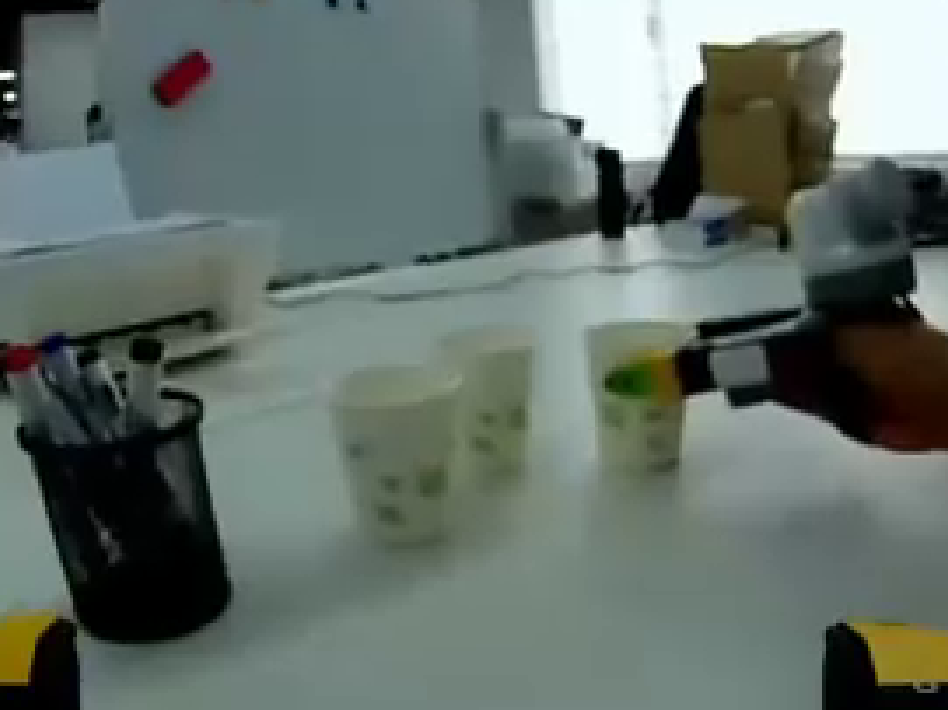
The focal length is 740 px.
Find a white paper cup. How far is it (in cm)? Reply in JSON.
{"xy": [390, 410], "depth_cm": 34.9}
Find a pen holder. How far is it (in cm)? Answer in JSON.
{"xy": [127, 498], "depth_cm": 27.9}
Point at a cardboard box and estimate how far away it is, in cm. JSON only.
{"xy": [764, 131], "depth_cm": 151.0}
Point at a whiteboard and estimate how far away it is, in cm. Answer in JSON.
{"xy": [327, 127], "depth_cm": 138.5}
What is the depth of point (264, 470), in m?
0.493
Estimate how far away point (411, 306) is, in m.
1.052
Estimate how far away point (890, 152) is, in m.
2.010
